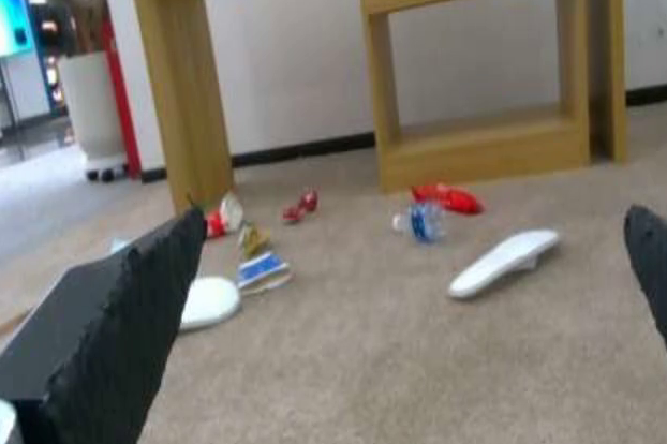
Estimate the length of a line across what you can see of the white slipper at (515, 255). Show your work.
Actual size ≈ 21.9 cm
Opposite edges: (449, 287), (557, 235)
Apparent size = sqrt((557 - 449)^2 + (287 - 235)^2) = 120 px
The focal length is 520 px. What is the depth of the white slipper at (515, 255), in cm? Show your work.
Distance from the camera = focal length * actual size / apparent size = 520 * 21.9 / 120 = 94.9 cm
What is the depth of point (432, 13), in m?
1.967
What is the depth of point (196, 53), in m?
1.785
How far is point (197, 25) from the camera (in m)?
1.795
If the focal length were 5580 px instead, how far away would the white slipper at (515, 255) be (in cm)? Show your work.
Distance from the camera = focal length * actual size / apparent size = 5580 * 21.9 / 120 = 1018.3 cm
